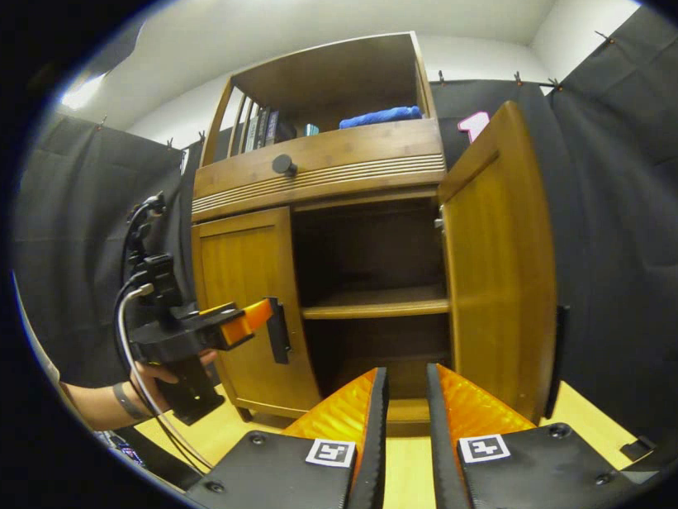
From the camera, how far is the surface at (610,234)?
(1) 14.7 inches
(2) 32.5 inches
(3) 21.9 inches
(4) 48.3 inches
(3)
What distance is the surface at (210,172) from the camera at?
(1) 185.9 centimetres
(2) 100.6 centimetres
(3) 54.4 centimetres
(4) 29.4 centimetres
(3)
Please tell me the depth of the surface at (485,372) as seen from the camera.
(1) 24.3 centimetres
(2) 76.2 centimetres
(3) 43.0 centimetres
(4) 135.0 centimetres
(1)
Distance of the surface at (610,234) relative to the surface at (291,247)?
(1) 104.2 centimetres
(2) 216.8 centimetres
(1)
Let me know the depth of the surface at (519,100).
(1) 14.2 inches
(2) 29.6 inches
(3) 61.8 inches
(2)
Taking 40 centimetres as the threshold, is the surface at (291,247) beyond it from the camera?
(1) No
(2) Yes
(2)
